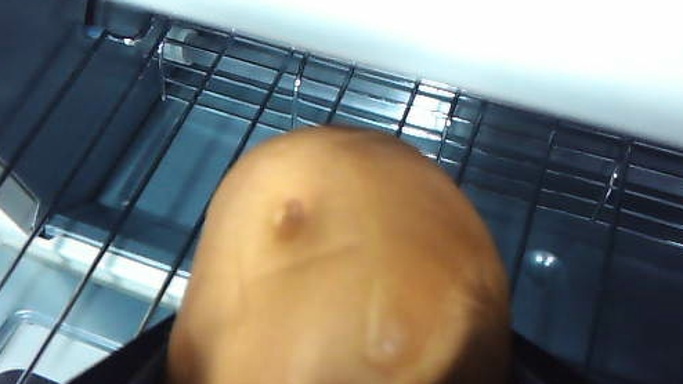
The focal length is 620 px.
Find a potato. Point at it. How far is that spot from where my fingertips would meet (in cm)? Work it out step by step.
Where the fingertips would meet: pixel (336, 330), depth ≈ 13.4 cm
Potato: pixel (340, 343), depth ≈ 8.1 cm
Forward = object depth − fingertip depth = 8.1 − 13.4 = -5.3 cm
Right of the fingertips ≈ 0.1 cm
Down from the fingertips ≈ -0.9 cm
Total distance = √(forward² + right² + down²) = √((-5.3)² + 0.1² + (-0.9)²) = 5.4 cm
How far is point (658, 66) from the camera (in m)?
0.07
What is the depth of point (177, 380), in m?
0.10
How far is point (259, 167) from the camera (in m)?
0.10
